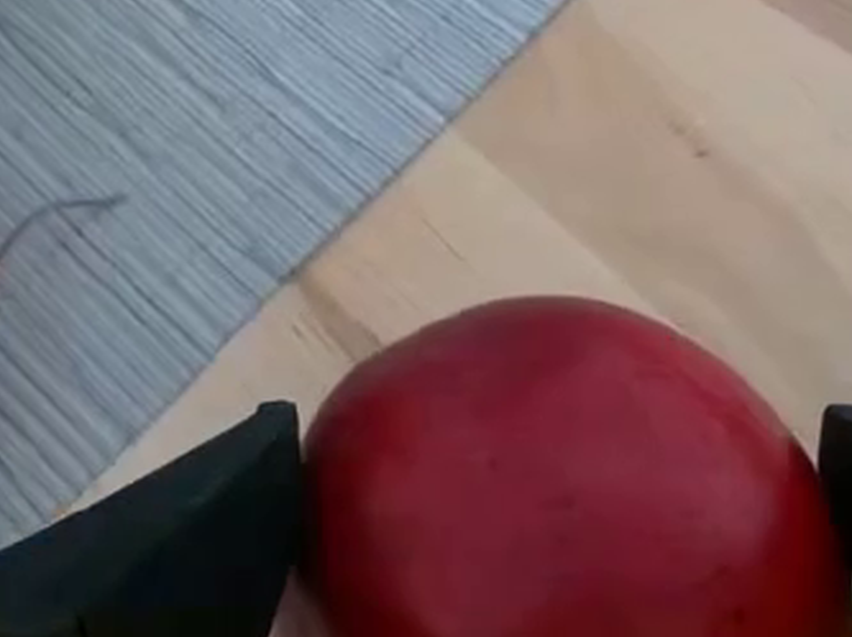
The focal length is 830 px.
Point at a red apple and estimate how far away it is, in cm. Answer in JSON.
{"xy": [566, 520], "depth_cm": 8.7}
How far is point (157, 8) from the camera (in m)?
0.199
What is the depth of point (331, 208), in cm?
18.2
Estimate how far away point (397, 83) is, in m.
0.191
